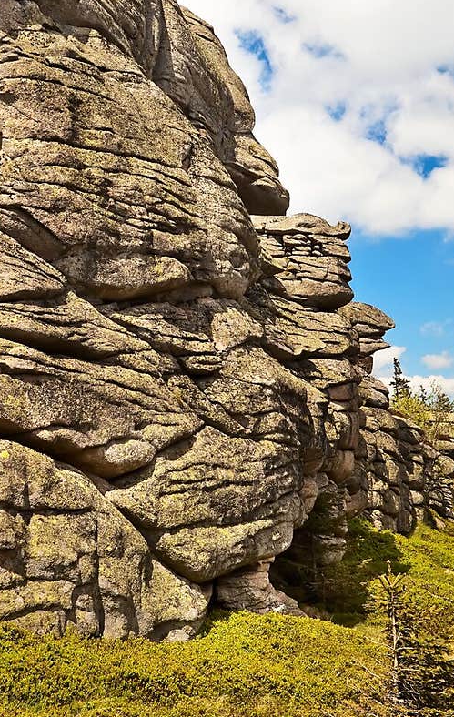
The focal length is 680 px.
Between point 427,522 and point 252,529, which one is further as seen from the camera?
point 427,522

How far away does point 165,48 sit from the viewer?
4058 centimetres

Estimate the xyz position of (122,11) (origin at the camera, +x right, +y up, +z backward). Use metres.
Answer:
(-5.67, 18.93, -35.04)

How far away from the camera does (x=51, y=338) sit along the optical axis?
23.2m

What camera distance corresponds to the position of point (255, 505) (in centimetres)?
2737

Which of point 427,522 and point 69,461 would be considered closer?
point 69,461

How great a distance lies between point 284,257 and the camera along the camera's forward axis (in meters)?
48.0

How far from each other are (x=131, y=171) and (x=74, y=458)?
39.7 ft

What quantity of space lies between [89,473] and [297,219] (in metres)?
31.1

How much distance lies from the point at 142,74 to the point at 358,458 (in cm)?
2930

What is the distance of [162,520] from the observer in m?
24.3

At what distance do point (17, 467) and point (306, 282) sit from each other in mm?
29527

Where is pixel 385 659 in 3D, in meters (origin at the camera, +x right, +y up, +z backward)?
(5.19, -9.91, -24.73)

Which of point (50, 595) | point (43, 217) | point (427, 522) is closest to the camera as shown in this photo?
point (50, 595)

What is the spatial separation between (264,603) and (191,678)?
7400 millimetres

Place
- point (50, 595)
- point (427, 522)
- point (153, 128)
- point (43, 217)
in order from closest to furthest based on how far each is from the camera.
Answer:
point (50, 595) → point (43, 217) → point (153, 128) → point (427, 522)

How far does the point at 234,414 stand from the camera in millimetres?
28517

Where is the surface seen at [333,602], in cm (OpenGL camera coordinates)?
(477, -1103, -3341)

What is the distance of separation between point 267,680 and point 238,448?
28.3 feet

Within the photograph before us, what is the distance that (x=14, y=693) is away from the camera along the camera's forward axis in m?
16.9

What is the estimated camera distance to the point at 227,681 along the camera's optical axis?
819 inches

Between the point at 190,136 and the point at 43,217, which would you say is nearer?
the point at 43,217

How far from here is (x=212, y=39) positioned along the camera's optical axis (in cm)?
5328
